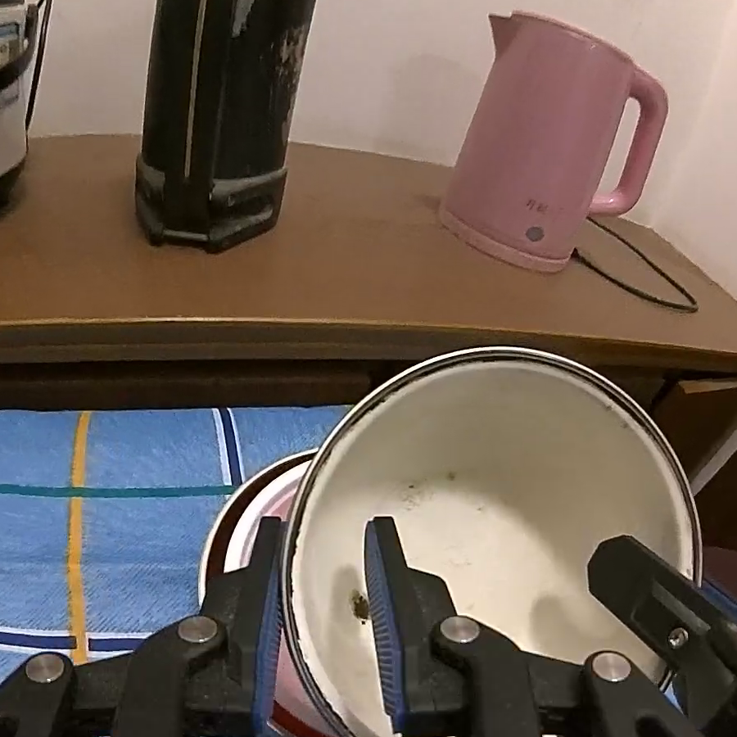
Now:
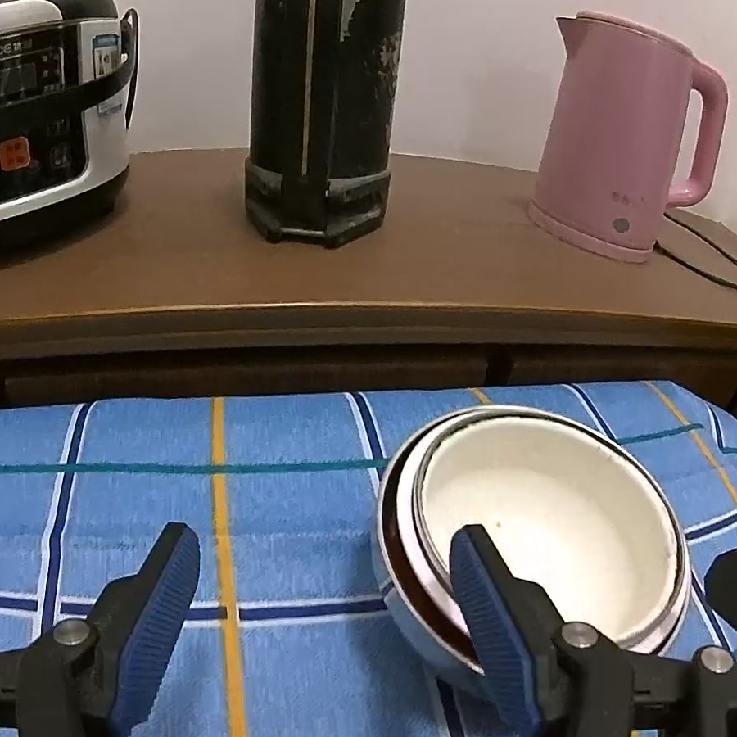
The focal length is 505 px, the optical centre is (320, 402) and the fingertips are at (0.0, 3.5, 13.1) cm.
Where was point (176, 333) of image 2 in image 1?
[47, 346]
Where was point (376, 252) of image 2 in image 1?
[265, 256]
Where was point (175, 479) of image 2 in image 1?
[36, 501]
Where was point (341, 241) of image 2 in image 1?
[225, 246]
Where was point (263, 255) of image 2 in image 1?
[145, 260]
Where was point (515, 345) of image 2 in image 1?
[401, 361]
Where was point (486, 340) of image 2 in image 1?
[369, 356]
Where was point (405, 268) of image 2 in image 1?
[294, 274]
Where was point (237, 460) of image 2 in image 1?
[96, 483]
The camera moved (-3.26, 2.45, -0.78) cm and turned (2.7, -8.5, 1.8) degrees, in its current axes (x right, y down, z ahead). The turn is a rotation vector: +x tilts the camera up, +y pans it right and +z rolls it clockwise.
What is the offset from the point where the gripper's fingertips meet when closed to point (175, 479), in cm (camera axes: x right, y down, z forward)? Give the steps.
Same point in image 1: (36, 501)
Lens distortion: too large to triangulate
Depth by eye ≈ 23.6 cm
Right of the camera ≈ -7.0 cm
Down from the camera ≈ 3.7 cm
From the fingertips = (right, down, depth) - fingertips = (-7.0, 3.7, 23.6) - (0.0, 3.5, 13.1) = (-7.0, 0.2, 10.5) cm
Between the fingers? no
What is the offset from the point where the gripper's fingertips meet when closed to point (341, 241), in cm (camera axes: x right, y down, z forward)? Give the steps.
Same point in image 1: (225, 246)
Lens distortion: too large to triangulate
Depth by eye ≈ 34.5 cm
Right of the camera ≈ 1.5 cm
Down from the camera ≈ -11.4 cm
From the fingertips = (right, down, depth) - fingertips = (1.5, -11.4, 34.5) - (0.0, 3.5, 13.1) = (1.5, -14.9, 21.4) cm
Between the fingers? no
